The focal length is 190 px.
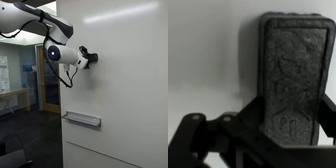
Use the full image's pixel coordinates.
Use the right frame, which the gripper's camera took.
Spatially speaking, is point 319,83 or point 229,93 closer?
point 319,83

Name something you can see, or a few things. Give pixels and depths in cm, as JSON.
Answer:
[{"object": "black eraser", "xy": [294, 64], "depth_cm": 13.8}]

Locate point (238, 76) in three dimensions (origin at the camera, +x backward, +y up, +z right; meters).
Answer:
(-0.171, 0.006, -0.012)

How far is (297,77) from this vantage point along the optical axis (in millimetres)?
141

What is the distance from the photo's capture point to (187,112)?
7.25 inches

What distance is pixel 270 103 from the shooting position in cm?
14.8

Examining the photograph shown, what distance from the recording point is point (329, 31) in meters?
0.13

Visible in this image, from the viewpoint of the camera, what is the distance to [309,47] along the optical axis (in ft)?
0.44

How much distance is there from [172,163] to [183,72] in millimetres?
100

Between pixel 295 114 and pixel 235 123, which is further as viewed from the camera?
pixel 295 114

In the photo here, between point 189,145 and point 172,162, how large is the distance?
0.039 ft

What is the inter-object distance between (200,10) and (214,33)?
19 mm

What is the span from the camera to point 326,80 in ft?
0.47

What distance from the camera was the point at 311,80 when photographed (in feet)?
0.47

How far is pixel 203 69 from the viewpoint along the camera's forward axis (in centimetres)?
16.8

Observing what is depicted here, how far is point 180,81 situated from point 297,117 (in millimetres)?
105

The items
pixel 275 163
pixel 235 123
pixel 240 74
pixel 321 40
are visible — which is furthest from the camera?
pixel 240 74

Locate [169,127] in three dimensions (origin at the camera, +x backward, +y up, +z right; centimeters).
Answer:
(-19.0, -4.3, -8.1)
